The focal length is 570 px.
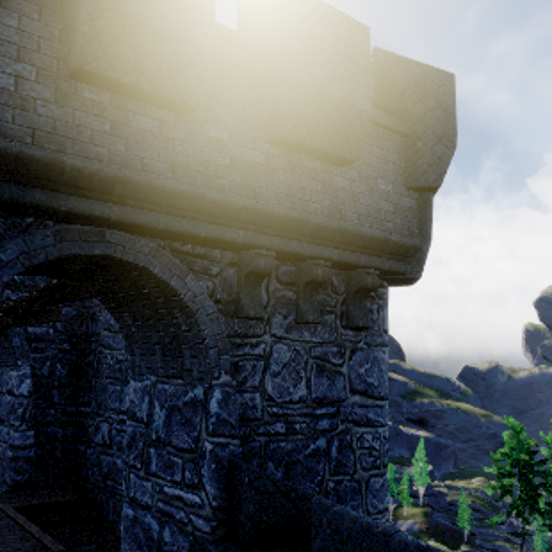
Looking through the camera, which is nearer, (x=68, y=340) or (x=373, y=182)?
(x=373, y=182)

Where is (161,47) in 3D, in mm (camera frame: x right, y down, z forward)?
(-1158, -2275, 5732)

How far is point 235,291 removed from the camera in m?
7.16

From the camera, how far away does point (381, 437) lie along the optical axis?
866 cm

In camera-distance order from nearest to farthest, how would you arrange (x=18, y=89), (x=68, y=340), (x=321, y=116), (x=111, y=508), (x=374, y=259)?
(x=18, y=89), (x=321, y=116), (x=374, y=259), (x=111, y=508), (x=68, y=340)

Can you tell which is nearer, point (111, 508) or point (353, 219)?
point (353, 219)

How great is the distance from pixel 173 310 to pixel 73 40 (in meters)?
3.12

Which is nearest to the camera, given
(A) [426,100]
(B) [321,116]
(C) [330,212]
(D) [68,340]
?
(B) [321,116]

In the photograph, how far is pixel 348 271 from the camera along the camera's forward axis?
8480 mm

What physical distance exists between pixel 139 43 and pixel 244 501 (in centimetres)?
485

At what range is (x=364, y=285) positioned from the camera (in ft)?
27.0

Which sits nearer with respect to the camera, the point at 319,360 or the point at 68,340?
the point at 319,360

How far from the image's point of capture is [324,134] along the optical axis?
23.9 feet

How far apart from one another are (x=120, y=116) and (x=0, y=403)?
1022 cm

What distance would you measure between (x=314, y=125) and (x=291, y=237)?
1.40 metres

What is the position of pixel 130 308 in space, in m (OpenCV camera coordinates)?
(-1.98, 0.45, 7.61)

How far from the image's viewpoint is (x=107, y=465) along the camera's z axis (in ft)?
39.8

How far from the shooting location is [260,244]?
6965 mm

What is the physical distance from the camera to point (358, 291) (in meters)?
8.36

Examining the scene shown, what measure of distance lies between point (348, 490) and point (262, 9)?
660 centimetres

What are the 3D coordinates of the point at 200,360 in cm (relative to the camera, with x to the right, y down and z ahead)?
(-93, 103, 684)

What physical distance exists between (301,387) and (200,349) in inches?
65.3

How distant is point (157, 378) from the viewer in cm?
764
